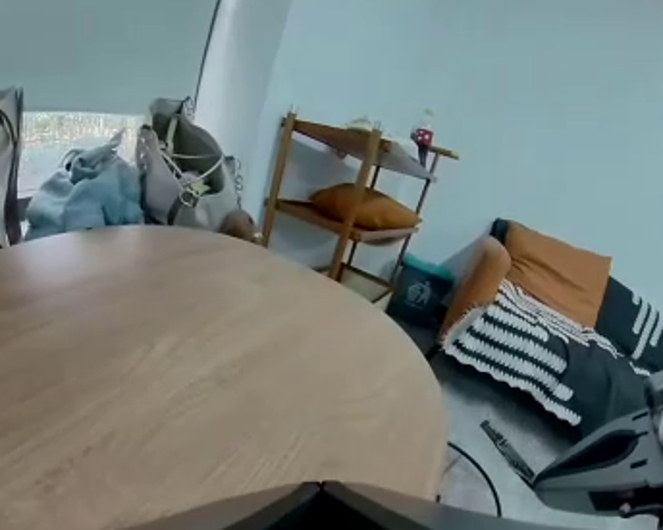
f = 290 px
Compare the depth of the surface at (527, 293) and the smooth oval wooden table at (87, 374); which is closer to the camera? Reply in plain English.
That's the smooth oval wooden table at (87, 374).

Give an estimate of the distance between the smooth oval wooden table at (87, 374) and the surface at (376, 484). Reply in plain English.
It comes to 192 mm.

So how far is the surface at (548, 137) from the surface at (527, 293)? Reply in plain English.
Somewhere around 803 mm.

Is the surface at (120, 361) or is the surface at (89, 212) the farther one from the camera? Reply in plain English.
Looks like the surface at (89, 212).

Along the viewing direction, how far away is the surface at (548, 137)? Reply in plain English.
Depth: 1281 mm.

